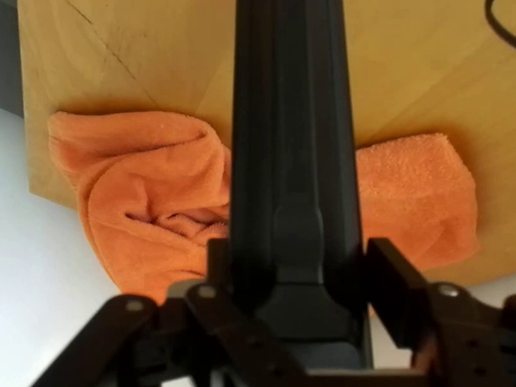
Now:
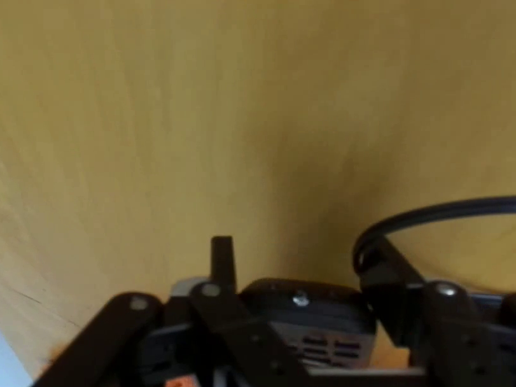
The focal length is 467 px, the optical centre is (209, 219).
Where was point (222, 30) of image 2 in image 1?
out of view
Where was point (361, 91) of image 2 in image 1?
out of view
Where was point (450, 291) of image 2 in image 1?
on the gripper
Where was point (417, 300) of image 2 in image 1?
on the gripper
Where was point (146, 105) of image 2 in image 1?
out of view
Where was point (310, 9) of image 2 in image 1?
out of view
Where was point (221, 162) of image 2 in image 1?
out of view
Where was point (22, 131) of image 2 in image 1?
out of view
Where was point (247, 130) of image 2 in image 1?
out of view
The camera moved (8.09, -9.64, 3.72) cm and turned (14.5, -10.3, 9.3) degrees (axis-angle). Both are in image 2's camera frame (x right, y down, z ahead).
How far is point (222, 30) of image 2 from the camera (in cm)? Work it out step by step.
Match in image 1: out of view, so can't triangulate
Depth by eye ≈ 13.1 cm
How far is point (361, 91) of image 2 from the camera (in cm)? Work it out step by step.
Match in image 1: out of view, so can't triangulate
Depth by eye ≈ 13.6 cm
